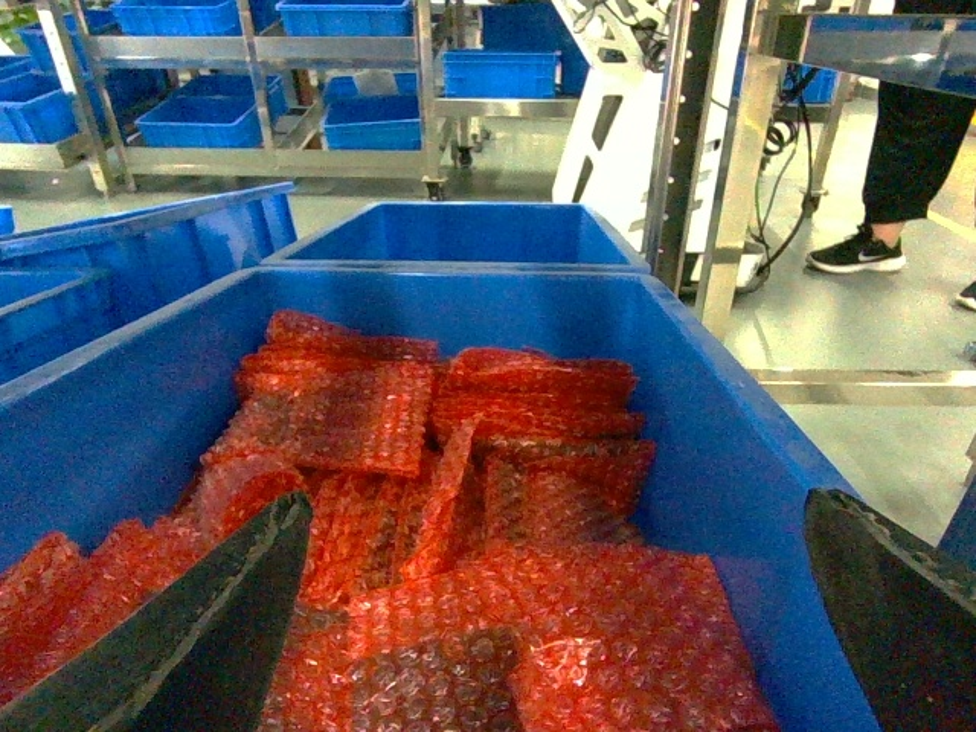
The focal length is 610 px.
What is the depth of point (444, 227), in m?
0.963
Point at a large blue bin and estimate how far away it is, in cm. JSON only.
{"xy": [537, 237], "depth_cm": 96.9}
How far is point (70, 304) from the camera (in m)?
0.487
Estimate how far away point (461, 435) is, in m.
0.389
